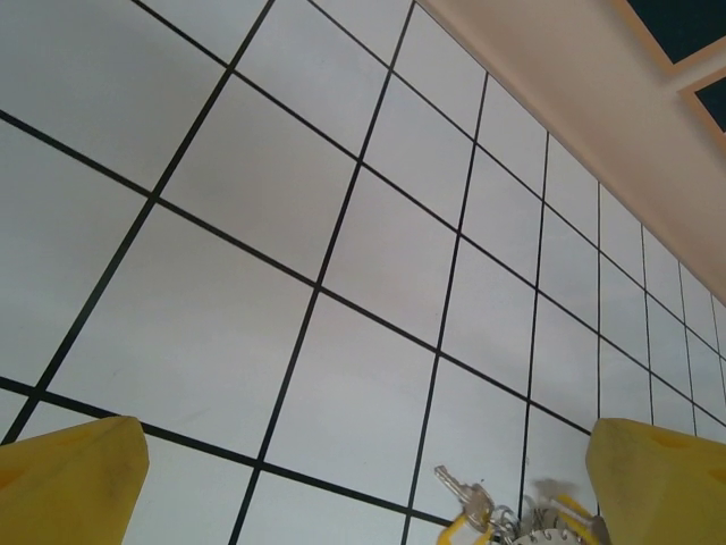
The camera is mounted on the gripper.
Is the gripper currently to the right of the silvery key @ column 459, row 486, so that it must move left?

no

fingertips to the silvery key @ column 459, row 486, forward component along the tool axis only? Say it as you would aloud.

one hundred twenty-eight millimetres

